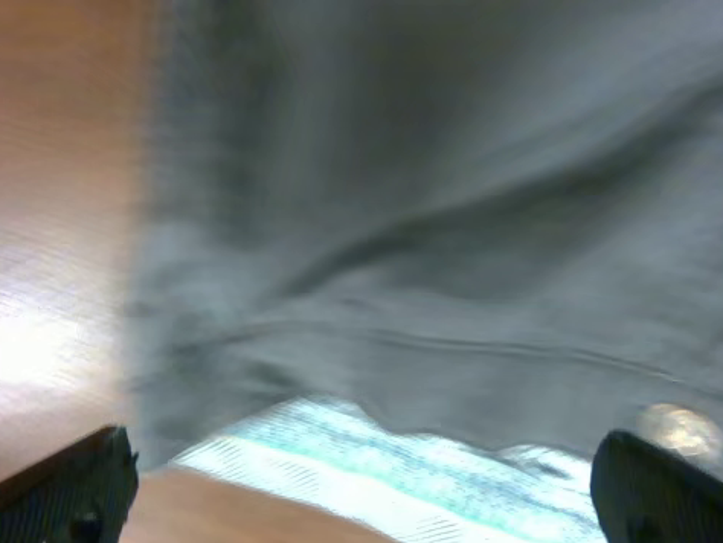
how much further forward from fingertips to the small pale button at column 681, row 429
The small pale button at column 681, row 429 is 0.064 metres ahead.

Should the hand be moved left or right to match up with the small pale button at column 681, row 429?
Right for the small pale button at column 681, row 429.

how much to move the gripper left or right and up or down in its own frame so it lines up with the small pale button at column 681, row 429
It's 0.112 metres right and 0.051 metres down in the gripper's frame.

